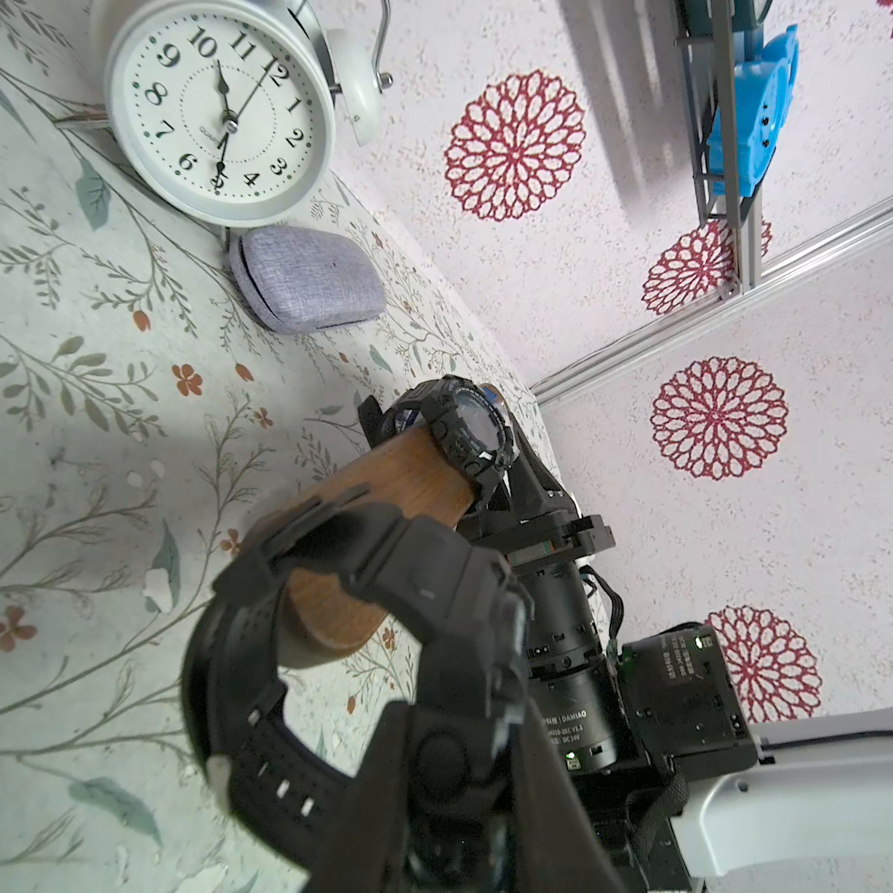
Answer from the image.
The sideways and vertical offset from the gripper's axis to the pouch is 9.7 centimetres left and 3.4 centimetres up.
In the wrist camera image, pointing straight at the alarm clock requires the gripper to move up.
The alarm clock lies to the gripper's left.
